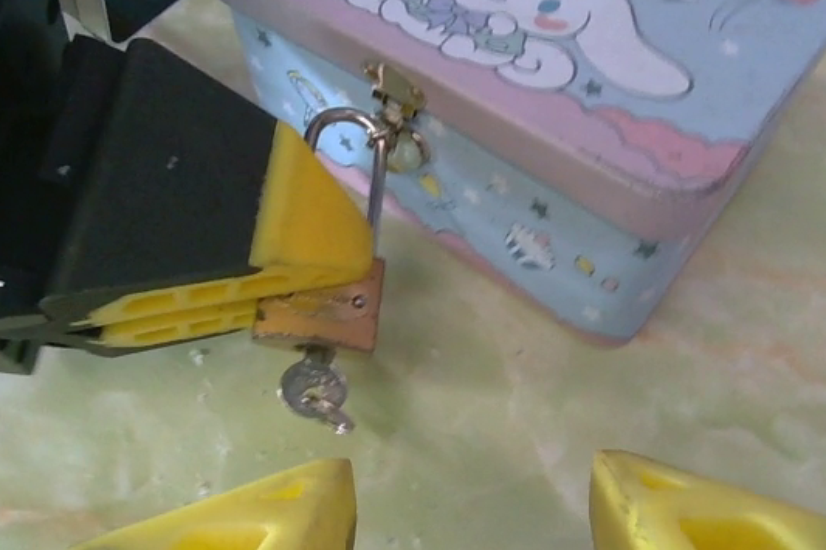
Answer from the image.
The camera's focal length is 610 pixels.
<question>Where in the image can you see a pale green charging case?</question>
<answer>I can't answer that: there isn't a pale green charging case in the photo.</answer>
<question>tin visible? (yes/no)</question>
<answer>yes</answer>
